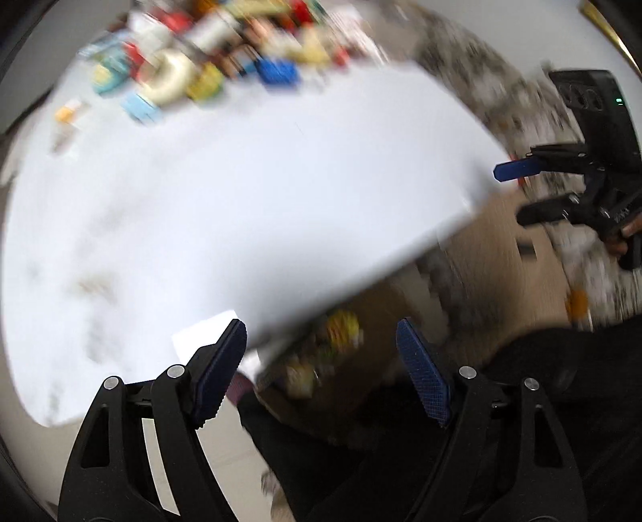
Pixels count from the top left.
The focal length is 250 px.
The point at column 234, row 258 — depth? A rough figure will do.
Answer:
The point at column 234, row 258 sits about 7 inches away.
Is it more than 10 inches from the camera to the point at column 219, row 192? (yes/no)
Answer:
no
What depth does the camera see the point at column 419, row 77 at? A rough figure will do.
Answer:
Roughly 15 inches from the viewpoint.
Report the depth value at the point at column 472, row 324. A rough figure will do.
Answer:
34 inches from the camera.
